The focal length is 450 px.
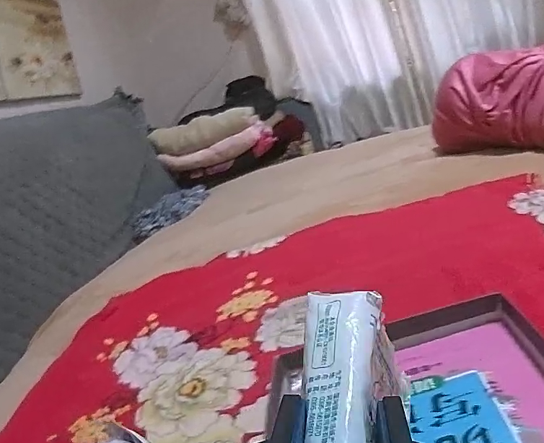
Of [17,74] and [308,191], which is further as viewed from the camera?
[17,74]

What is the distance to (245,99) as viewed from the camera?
2.74 meters

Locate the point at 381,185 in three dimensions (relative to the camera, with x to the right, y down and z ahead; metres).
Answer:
(0.256, -0.089, 1.033)

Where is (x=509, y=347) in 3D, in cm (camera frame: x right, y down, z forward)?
(20.3, 10.5, 33.3)

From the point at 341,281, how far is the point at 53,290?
84.4 cm

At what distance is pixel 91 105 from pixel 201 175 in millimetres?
630

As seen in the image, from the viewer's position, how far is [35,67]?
64.55 inches

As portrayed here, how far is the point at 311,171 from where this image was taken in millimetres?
1522

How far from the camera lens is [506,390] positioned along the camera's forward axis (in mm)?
289

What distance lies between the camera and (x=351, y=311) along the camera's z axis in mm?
132

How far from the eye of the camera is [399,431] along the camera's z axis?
94 millimetres

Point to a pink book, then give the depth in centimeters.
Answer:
[476,413], 27.9 centimeters

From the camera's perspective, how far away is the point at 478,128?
3.376ft

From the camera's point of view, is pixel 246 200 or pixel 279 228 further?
pixel 246 200

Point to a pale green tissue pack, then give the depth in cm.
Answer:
(343, 391), 11.0 cm

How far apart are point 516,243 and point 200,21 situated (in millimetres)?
2848

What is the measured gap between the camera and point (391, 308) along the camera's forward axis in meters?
0.49

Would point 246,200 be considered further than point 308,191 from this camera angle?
Yes

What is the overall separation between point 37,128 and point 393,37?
2231 millimetres
